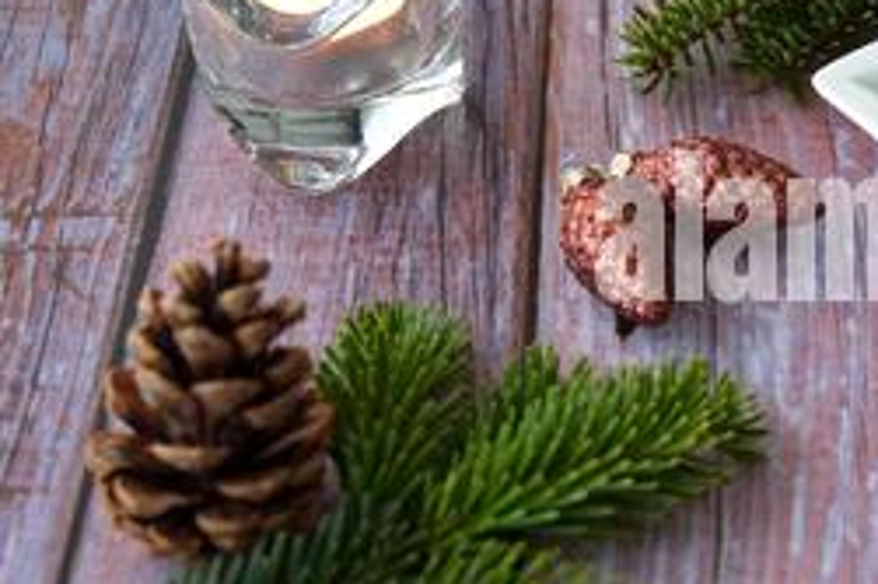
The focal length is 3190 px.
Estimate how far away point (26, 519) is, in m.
0.672
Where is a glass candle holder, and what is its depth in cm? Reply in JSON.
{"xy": [323, 5], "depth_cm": 71.9}
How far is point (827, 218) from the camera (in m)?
0.730
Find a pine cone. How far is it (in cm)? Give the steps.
Location: (215, 414)
Opposite edges: (201, 554), (225, 243)
Span in pixels = √((225 − 201)² + (554 − 243)²) = 312 px
True span ≈ 6.1 cm
Distance from the camera = focal length × true span / span in pixels = 3190 × 6.1 / 312 = 62.4 cm
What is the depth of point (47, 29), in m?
0.776
